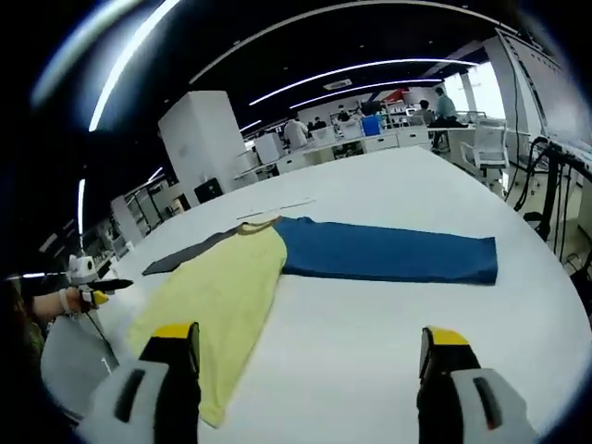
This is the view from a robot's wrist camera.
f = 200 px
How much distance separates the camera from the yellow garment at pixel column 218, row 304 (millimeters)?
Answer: Roughly 261mm.
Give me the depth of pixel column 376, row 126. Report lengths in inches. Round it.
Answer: 76in from the camera.
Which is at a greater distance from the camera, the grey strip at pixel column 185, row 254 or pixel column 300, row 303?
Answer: Probably the grey strip at pixel column 185, row 254.
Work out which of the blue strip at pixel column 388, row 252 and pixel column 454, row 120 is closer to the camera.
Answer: It looks like the blue strip at pixel column 388, row 252 is nearer.
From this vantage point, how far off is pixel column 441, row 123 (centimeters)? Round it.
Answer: 167cm from the camera.
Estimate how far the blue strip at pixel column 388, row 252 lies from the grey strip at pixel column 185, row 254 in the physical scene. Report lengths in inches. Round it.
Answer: It comes to 22in.
